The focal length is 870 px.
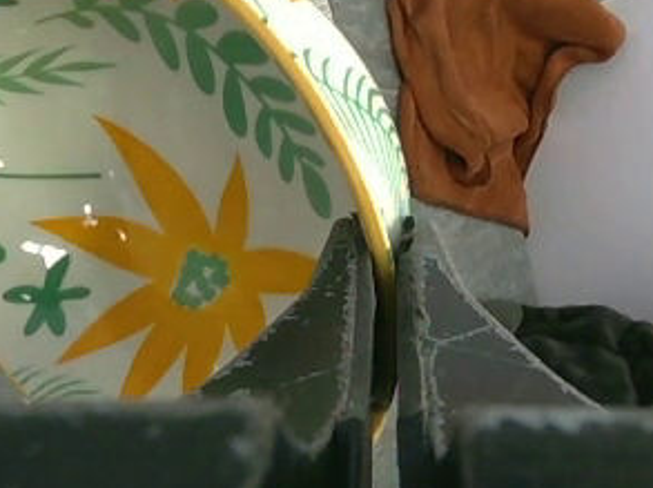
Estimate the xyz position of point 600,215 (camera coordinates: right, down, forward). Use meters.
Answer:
(0.231, -0.024, 0.720)

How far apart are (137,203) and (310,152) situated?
2.04 inches

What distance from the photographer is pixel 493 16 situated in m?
0.659

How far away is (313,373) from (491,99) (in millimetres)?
617

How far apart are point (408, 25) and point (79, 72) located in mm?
453

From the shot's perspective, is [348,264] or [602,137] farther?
[602,137]

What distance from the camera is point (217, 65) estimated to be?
0.603 feet

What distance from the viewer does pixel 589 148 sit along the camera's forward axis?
0.729 m

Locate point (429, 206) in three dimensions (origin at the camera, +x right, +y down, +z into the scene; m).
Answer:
(0.071, -0.026, 0.594)

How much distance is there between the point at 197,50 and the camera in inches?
7.25

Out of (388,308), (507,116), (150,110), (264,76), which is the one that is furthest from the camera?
(507,116)

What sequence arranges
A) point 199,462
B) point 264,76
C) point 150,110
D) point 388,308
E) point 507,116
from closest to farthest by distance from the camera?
point 199,462 → point 388,308 → point 264,76 → point 150,110 → point 507,116

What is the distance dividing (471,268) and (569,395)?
551mm

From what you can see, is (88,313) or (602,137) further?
(602,137)

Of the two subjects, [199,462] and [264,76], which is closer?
[199,462]

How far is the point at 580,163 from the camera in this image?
0.735m

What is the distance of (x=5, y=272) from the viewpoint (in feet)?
0.664

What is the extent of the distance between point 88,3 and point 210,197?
51 mm

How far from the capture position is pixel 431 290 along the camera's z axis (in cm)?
10.8

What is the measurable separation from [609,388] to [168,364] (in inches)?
15.83

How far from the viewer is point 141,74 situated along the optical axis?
0.194 metres

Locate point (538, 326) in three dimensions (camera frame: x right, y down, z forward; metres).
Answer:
(0.148, 0.057, 0.608)

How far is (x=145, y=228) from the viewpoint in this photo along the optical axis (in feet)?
0.692
